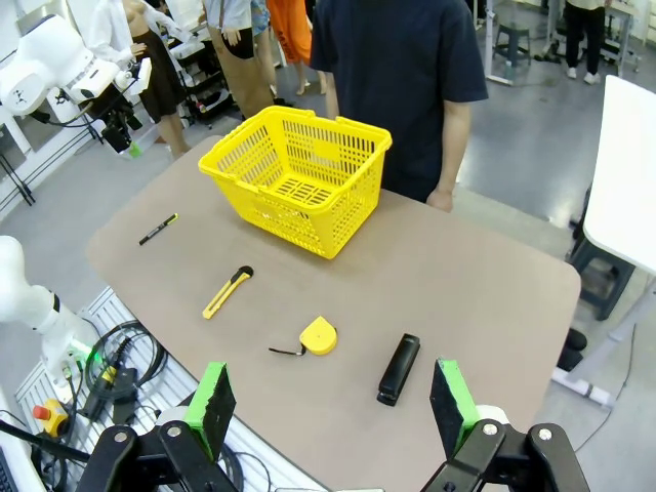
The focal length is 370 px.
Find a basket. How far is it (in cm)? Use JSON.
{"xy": [299, 173], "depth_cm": 94.5}
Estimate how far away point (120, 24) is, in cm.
165.6
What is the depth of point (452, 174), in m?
0.960
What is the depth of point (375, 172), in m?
0.708
